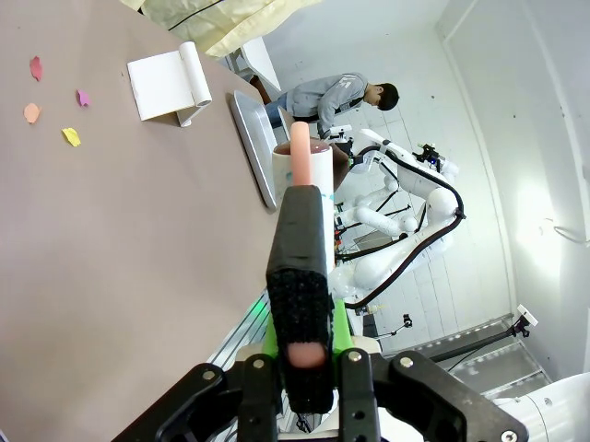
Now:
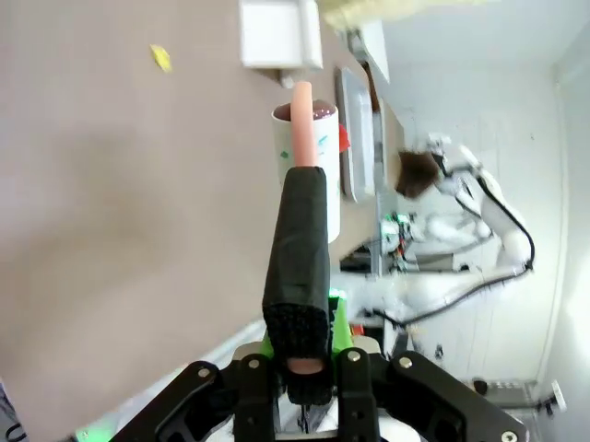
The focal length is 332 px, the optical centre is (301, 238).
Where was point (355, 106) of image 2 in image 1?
[253, 122]
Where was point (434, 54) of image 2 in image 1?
[318, 47]
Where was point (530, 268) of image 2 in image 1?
[461, 215]
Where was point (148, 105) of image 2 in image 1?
[74, 183]
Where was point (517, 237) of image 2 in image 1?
[440, 193]
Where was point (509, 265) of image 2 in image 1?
[440, 220]
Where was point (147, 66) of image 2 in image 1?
[64, 148]
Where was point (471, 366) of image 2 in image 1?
[444, 323]
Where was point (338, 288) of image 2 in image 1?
hidden
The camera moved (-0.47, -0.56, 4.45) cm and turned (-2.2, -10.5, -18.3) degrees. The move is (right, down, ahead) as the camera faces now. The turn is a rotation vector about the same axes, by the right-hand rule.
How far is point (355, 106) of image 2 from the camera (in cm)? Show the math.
Same point in image 1: (253, 122)
Lens distortion: too large to triangulate
Depth by eye ≈ 97.6 cm
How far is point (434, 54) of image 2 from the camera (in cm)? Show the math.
Same point in image 1: (318, 47)
Lens distortion: too large to triangulate
Depth by eye ≈ 369.2 cm
